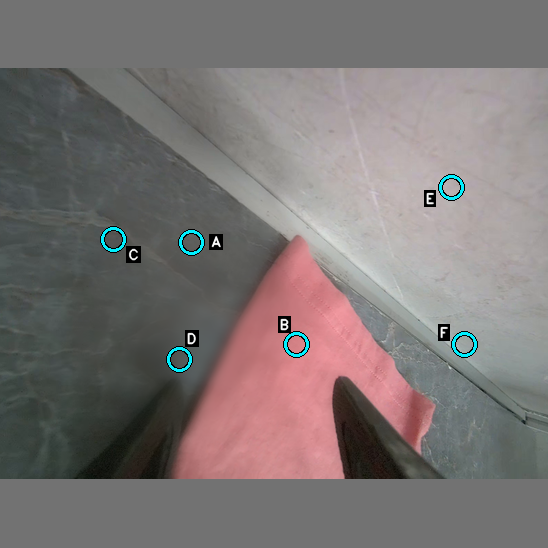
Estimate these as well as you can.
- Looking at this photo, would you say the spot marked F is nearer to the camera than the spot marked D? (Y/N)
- N
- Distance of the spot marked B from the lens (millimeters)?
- Roughly 139 millimeters.
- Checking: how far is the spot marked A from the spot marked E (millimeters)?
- It's about 123 millimeters.
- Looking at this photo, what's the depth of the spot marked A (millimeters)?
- Somewhere near 102 millimeters.
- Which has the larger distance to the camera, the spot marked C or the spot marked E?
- The spot marked E is more distant.
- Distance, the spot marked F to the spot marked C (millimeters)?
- My estimate is 393 millimeters.
